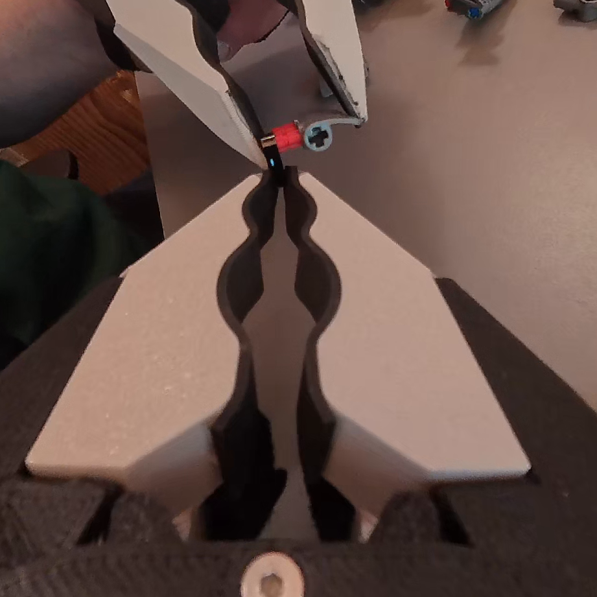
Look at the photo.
### What distance separates pixel (353, 461) from the camera? A rough figure will do. Say it as you would aloud.
seven centimetres

### What distance separates pixel (196, 128) from the camera? A rough figure will do. Say it as you would aloud.
thirty centimetres

### What distance separates pixel (416, 295) from the camera? A rough figure will do. Say it as you would aloud.
nine centimetres

### What distance separates pixel (13, 433) from the camera? A rough figure will do. Say it as you would aloud.
seven centimetres

### What distance separates pixel (98, 487) from the camera? A rough figure will do. Say it as you would aloud.
six centimetres

### What distance separates pixel (78, 395) from the camera? A rough figure will do. Say it as you would aloud.
seven centimetres

### Tell me the distance between the camera and pixel (82, 23). A rough figure will do. Say it as you would aloud.
twenty-seven centimetres

